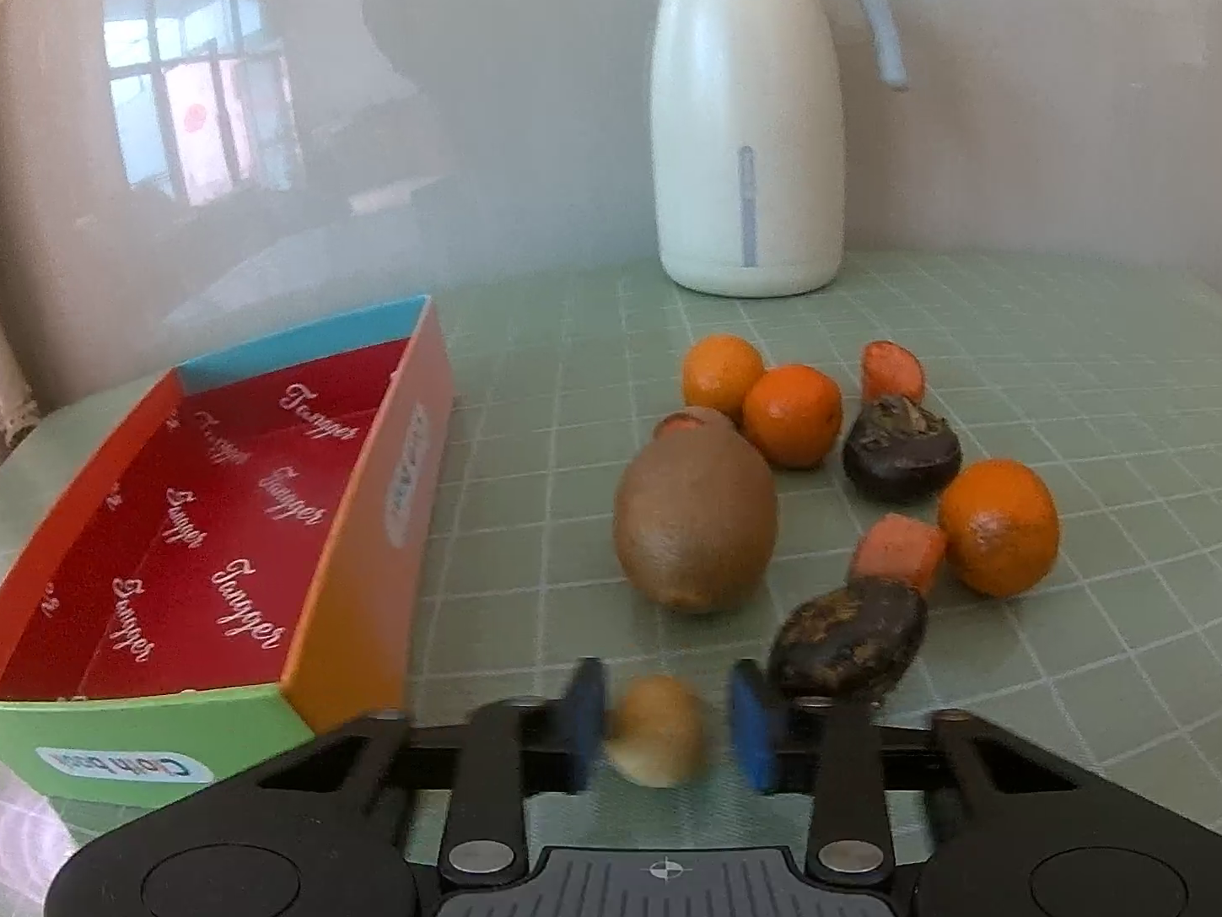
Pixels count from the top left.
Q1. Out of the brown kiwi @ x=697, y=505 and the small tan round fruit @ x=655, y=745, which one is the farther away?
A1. brown kiwi

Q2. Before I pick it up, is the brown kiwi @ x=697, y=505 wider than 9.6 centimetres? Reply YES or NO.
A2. NO

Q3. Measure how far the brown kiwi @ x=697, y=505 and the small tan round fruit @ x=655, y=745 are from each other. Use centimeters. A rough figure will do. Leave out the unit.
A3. 7

